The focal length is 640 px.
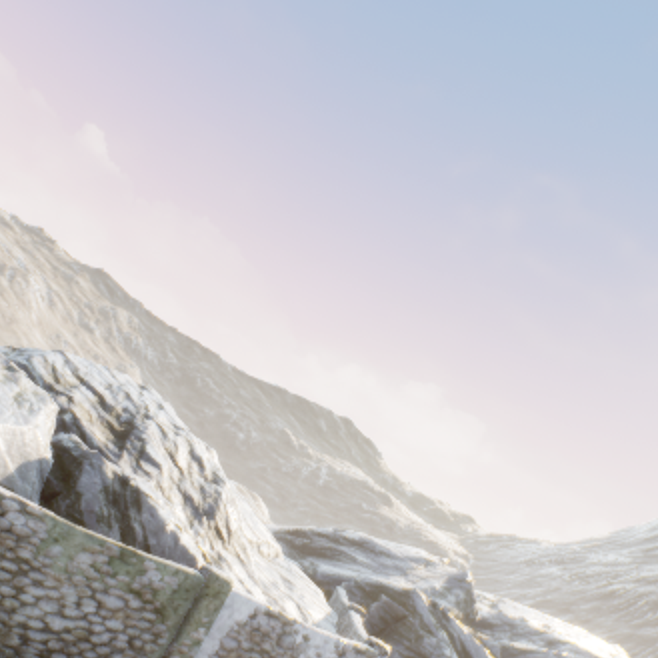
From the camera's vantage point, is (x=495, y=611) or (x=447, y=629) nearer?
(x=447, y=629)

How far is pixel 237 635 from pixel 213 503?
27.6 feet

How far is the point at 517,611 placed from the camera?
39237 millimetres

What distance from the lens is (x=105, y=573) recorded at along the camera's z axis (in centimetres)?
1270

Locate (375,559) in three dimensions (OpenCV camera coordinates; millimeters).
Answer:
(2524, 13100, 34630)

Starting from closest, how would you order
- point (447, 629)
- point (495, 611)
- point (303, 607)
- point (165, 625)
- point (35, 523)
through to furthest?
point (35, 523)
point (165, 625)
point (303, 607)
point (447, 629)
point (495, 611)

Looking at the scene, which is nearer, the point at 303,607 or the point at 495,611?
the point at 303,607

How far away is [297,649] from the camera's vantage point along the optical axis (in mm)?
15460

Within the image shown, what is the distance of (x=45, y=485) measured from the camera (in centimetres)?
1553

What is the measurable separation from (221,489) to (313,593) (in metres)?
6.26

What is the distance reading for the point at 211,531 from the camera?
21.6m

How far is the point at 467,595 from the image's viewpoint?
34210 millimetres

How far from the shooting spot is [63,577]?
12226 millimetres

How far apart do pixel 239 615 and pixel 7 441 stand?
6750 mm

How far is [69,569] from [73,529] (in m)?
0.83

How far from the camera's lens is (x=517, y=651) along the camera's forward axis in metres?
33.2

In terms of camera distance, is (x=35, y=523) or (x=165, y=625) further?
(x=165, y=625)

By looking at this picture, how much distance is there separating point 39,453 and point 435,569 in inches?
1033

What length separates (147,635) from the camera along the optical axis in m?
13.2

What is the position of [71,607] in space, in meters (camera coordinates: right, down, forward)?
(-5.30, 5.77, 12.34)

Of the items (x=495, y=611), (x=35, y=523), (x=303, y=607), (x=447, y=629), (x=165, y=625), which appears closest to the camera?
(x=35, y=523)

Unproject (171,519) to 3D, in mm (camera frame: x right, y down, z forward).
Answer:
(-4354, 5337, 16902)

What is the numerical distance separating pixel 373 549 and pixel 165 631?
77.9 feet
